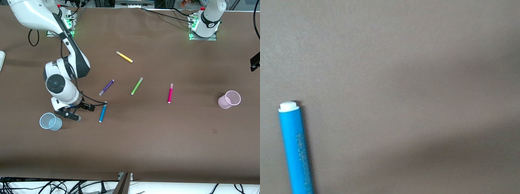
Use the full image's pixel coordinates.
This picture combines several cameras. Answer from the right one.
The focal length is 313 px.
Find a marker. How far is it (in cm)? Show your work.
Position in the image: (301, 182)
Endpoints: (290, 184), (311, 180)
Span in the image = √((311 − 290)² + (184 − 180)²) = 21 px
Actual span ≈ 1.6 cm
Distance = focal length × actual span ÷ span in the image = 313 × 1.6 ÷ 21 = 23.8 cm
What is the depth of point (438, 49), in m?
0.24
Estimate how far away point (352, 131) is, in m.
0.25
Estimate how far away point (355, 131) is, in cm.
24.8
